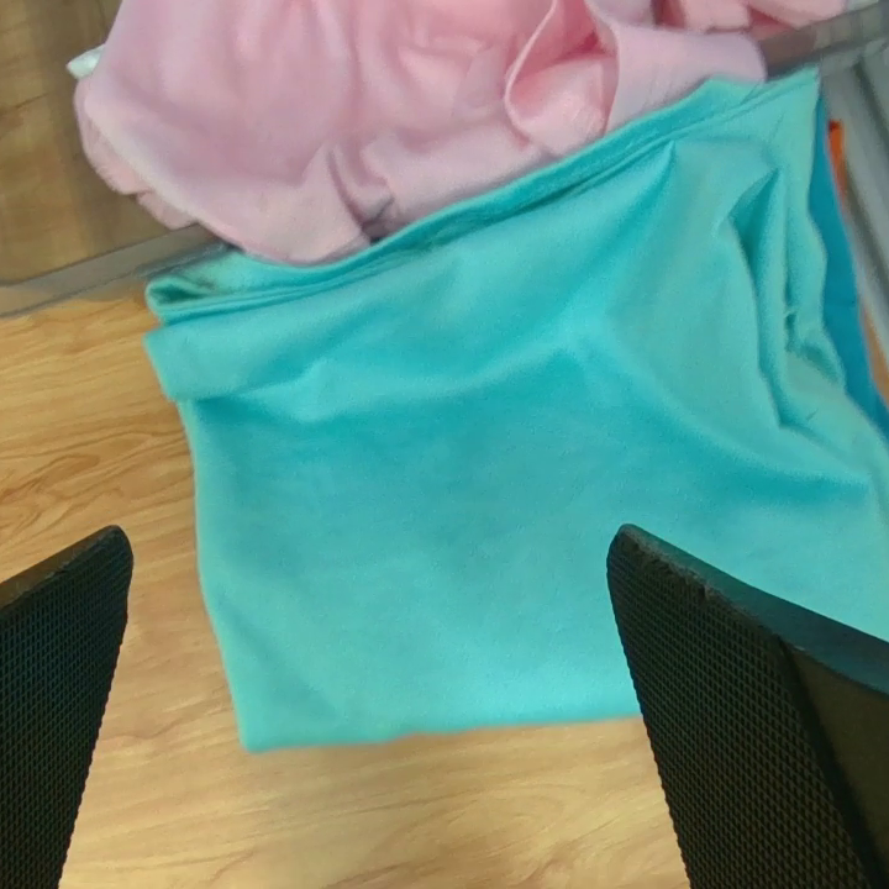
* **lateral move to align with the mint green shirt @ (525, 463):** 2.1 inches right
* **gripper approach offset of the mint green shirt @ (525, 463):** 3.8 inches
* **the teal blue shirt @ (878, 417) separation from fingertips:** 7.7 inches
